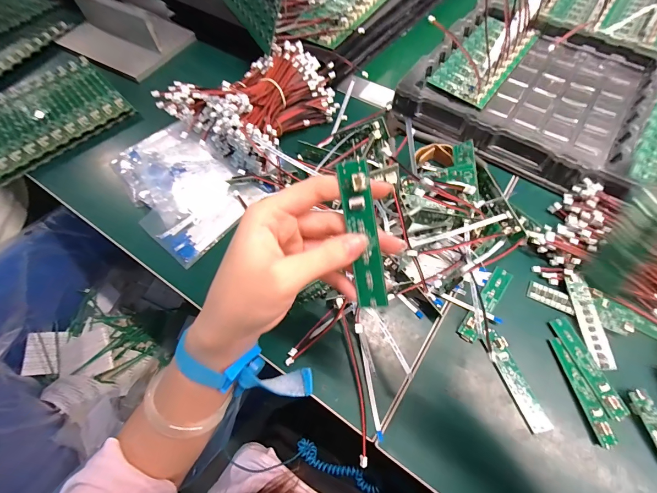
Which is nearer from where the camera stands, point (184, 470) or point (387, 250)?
point (387, 250)

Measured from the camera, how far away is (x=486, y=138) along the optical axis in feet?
1.211

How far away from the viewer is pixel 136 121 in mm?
431

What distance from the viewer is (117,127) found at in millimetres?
425

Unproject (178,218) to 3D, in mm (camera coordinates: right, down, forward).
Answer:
(-168, -32, 345)

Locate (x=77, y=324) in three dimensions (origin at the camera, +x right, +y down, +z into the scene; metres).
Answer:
(-0.526, 0.163, 0.647)

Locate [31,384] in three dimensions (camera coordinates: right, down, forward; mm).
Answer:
(-550, 256, 572)

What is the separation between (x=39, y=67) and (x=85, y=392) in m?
0.567

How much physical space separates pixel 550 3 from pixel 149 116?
25.82 inches

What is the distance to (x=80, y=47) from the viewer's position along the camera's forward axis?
496 mm

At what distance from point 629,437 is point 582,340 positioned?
0.248 feet

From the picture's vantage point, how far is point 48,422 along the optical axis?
545mm

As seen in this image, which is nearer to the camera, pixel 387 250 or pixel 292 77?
pixel 387 250

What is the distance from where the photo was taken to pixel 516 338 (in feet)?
0.935

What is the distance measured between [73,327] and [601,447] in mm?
849

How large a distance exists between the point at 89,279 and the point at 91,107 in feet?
1.238

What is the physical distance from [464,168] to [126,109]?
1.464 ft

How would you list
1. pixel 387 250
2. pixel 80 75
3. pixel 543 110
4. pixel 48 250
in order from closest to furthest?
pixel 387 250, pixel 543 110, pixel 80 75, pixel 48 250

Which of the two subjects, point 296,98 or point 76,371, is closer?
point 296,98

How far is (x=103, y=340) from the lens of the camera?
2.011ft

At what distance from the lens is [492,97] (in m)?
0.422

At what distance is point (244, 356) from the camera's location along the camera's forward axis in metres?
0.212

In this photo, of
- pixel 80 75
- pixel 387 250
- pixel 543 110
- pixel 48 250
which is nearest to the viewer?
pixel 387 250
